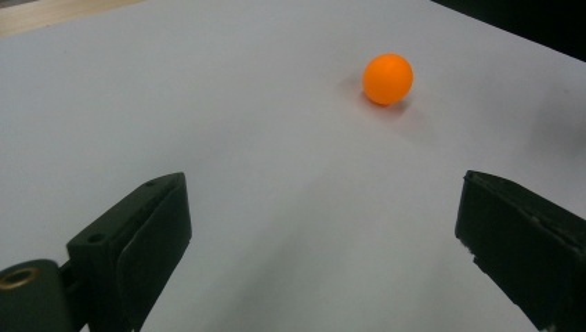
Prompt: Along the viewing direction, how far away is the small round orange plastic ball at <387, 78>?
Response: It's 23.0 cm away.

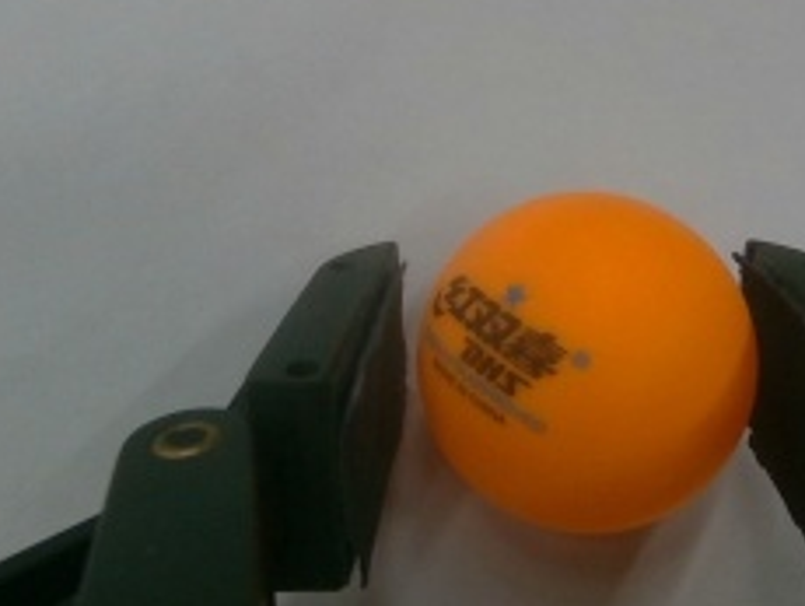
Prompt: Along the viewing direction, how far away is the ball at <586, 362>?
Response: It's 6.6 cm away.

